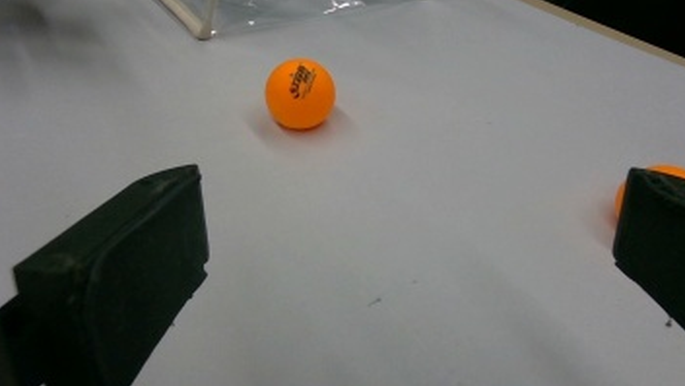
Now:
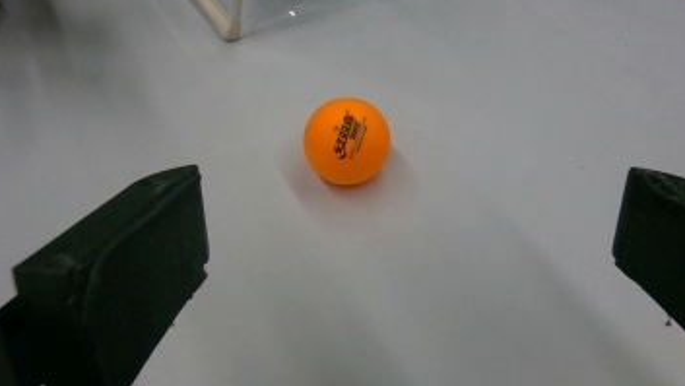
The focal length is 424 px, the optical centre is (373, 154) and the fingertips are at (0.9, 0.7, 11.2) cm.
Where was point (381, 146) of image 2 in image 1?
[327, 94]
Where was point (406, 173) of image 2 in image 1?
[349, 125]
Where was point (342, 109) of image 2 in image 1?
[296, 62]
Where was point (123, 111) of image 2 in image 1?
[106, 82]
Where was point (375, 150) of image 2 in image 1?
[322, 96]
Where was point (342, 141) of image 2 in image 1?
[296, 84]
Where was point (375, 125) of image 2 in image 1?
[322, 77]
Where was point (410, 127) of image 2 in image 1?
[352, 97]
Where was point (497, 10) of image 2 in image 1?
[425, 27]
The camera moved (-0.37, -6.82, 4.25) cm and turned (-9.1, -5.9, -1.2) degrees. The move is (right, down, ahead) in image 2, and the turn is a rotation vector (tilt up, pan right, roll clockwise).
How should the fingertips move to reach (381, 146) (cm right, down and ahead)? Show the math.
Match in image 1: (327, 94)
Lens distortion: small
Without the rotation = (327, 94) rotated by (9.1, 5.9, 1.2) degrees = (372, 23)
Parallax in y = 23 − 146 = -123 px
Pixels from centre = 23 − 154 = -131 px
Depth = (focal length × move down − pixels from centre × move ahead) ÷ parallax = (424 × (-6.82) − (-131) × 4.25) ÷ (-123) = (-2891.68 − (-556.75)) ÷ (-123) = -2334.93 ÷ (-123) = 19.0 cm
Right of the camera = (x − centre x) × depth ÷ focal length = (381 − 373) × 19.0 ÷ 424 = 0.4 cm
Down from the camera = (y − centre y) × depth ÷ focal length = (146 − 154) × 19.0 ÷ 424 = -0.4 cm
Offset = (right, down, depth) − fingertips = (0.4, -0.4, 19.0) − (0.9, 0.7, 11.2) = (-0.5, -1.1, 7.8) cm
Between the fingers? no
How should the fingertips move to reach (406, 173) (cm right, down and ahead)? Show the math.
Match in image 1: (349, 125)
Lens distortion: small
Without the rotation = (349, 125) rotated by (9.1, 5.9, 1.2) degrees = (394, 56)
Parallax in y = 56 − 173 = -117 px
Pixels from centre = 56 − 154 = -98 px
Depth = (focal length × move down − pixels from centre × move ahead) ÷ parallax = (424 × (-6.82) − (-98) × 4.25) ÷ (-117) = (-2891.68 − (-416.5)) ÷ (-117) = -2475.18 ÷ (-117) = 21.2 cm
Right of the camera = (x − centre x) × depth ÷ focal length = (406 − 373) × 21.2 ÷ 424 = 1.7 cm
Down from the camera = (y − centre y) × depth ÷ focal length = (173 − 154) × 21.2 ÷ 424 = 1.0 cm
Offset = (right, down, depth) − fingertips = (1.7, 1.0, 21.2) − (0.9, 0.7, 11.2) = (0.8, 0.3, 10.0) cm
Between the fingers? no
